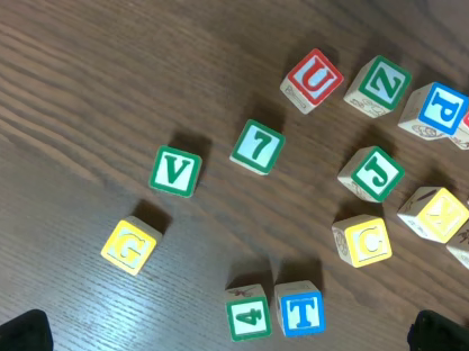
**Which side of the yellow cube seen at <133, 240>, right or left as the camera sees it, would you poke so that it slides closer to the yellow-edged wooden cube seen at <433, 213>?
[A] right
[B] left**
[B]

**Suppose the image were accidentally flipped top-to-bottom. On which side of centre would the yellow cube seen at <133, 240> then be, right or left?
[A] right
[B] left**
[B]

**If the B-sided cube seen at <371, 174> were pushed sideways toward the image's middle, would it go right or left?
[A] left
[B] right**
[A]

